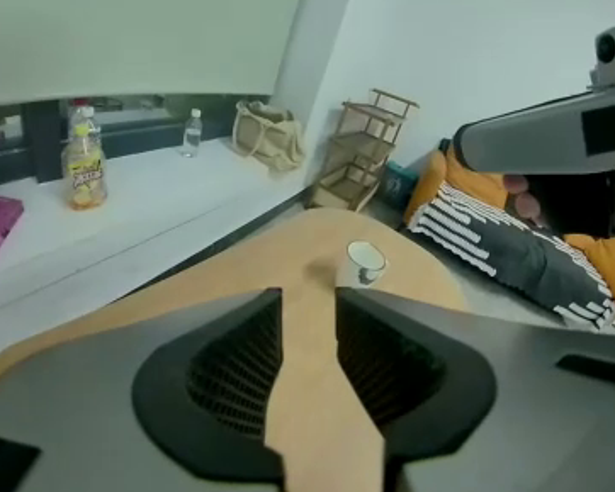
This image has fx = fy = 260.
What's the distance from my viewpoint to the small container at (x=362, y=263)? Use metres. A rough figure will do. 0.47 m.
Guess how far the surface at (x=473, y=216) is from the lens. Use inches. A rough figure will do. 52 in.
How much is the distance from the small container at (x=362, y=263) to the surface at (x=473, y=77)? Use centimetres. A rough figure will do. 185 cm.
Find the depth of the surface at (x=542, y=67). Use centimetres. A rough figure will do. 112 cm.
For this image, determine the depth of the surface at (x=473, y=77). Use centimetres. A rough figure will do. 136 cm.
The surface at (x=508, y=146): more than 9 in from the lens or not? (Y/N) N.
